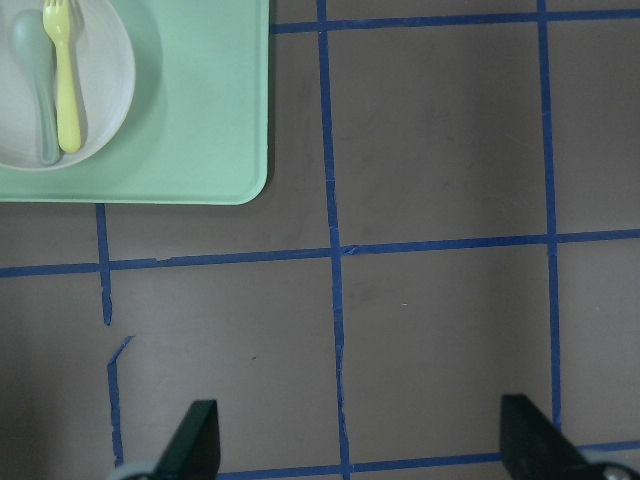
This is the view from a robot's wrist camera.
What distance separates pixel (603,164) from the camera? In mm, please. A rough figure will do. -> About 504 mm
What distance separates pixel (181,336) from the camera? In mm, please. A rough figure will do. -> About 497 mm
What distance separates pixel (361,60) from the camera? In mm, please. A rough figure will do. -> About 488 mm
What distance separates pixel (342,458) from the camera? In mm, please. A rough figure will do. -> About 512 mm
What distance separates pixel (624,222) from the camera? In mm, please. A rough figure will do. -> About 508 mm
